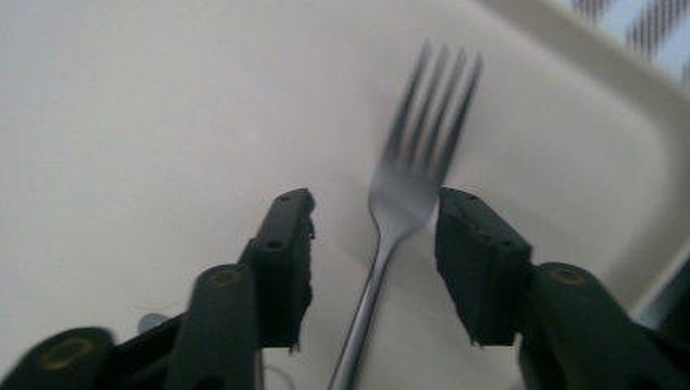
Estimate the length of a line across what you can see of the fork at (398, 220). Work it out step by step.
Real span ≈ 1.9 cm
Endpoints: (370, 210), (419, 228)
Span in the image = √((419 - 370)² + (228 - 210)²) = 52 px
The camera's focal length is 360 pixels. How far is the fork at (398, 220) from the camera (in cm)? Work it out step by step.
Depth = focal length · real span / span in the image = 360 · 1.9 / 52 = 13.2 cm
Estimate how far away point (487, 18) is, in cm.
12.7
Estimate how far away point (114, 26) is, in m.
0.146
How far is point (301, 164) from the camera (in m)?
0.135
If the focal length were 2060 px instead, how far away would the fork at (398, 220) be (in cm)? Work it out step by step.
Depth = focal length · real span / span in the image = 2060 · 1.9 / 52 = 75.3 cm
